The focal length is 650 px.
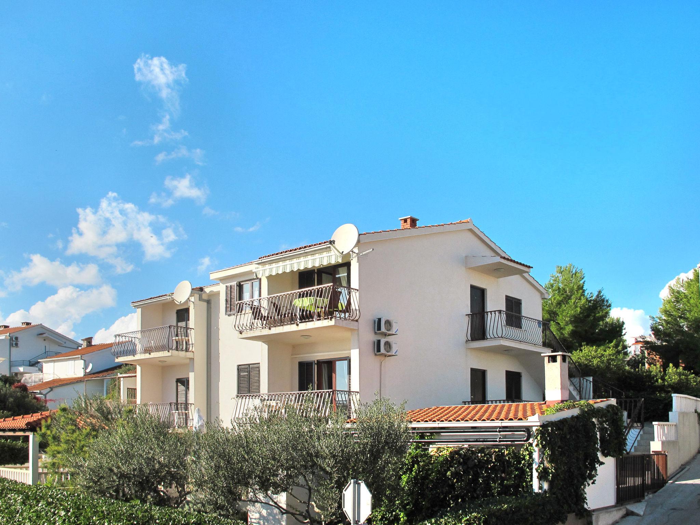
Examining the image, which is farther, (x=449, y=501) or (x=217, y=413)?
(x=217, y=413)

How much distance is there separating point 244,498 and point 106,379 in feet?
108

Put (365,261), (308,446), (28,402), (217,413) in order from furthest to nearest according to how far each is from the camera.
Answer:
(28,402), (217,413), (365,261), (308,446)

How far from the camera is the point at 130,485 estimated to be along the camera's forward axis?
1517cm

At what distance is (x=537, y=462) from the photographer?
1375 cm

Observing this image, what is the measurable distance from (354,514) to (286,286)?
1417 centimetres

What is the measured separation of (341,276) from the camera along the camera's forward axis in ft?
72.9

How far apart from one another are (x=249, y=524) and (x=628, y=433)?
40.7 ft

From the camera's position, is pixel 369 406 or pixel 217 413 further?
pixel 217 413

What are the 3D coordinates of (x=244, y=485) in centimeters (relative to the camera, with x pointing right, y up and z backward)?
(-207, -439, -1282)

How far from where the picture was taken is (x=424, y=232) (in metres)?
22.0

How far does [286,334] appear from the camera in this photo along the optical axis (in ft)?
69.4

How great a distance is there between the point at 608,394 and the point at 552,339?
153 inches

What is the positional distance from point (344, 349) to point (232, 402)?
18.6 feet

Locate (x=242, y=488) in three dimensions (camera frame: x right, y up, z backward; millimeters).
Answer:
(-2127, -4488, -12906)

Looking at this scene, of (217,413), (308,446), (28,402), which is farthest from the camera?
(28,402)

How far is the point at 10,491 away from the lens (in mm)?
15547

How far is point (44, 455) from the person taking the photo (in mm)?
24281

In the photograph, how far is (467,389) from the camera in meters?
22.9

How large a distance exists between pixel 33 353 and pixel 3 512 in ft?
165

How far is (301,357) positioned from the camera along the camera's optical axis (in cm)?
2275

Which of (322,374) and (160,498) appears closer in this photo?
(160,498)

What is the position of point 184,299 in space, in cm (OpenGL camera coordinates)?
(-663, -147, -2598)
